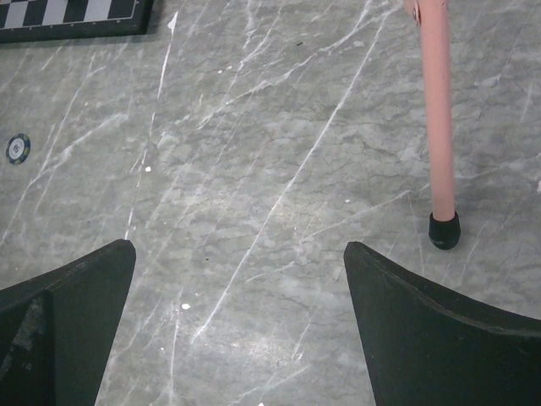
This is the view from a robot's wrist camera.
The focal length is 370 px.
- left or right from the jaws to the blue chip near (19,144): left
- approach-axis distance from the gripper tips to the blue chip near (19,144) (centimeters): 26.4
